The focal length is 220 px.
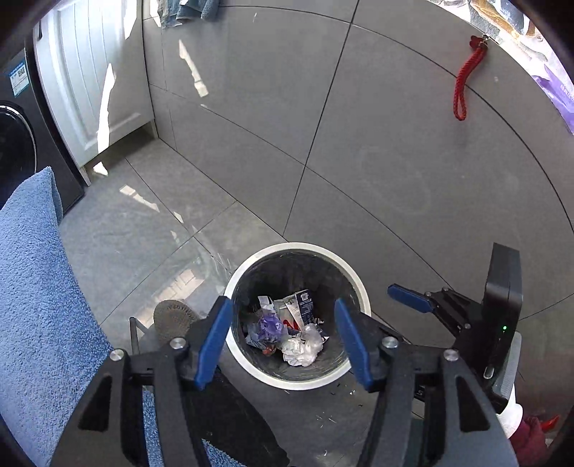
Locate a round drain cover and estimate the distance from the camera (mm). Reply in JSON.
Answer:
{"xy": [176, 316], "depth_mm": 473}

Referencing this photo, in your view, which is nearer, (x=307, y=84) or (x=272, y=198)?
(x=307, y=84)

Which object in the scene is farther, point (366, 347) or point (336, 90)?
point (336, 90)

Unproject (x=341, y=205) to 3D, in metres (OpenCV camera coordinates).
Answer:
(0.119, -0.077, 0.445)

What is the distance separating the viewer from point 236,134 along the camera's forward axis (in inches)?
19.76

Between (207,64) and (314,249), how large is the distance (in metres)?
0.497

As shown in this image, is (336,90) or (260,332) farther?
(260,332)

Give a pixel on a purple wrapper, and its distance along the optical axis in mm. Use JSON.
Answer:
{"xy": [269, 325], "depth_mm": 410}

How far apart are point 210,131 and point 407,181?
53.7 cm

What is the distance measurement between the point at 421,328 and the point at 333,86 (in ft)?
2.085

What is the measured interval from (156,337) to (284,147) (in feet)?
1.904

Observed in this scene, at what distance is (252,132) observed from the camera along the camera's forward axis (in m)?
0.466

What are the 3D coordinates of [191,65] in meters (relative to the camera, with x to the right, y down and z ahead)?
(-0.244, -0.467, 0.404)

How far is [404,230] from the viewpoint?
371mm

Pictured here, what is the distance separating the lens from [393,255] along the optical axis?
1.421 ft

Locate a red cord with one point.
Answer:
(463,83)

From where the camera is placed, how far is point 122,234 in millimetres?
604

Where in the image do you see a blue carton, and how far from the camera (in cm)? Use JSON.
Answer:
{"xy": [303, 305], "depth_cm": 44.4}

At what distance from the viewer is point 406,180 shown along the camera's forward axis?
30.3 centimetres

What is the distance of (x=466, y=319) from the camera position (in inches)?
5.77

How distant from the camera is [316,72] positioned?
268 millimetres
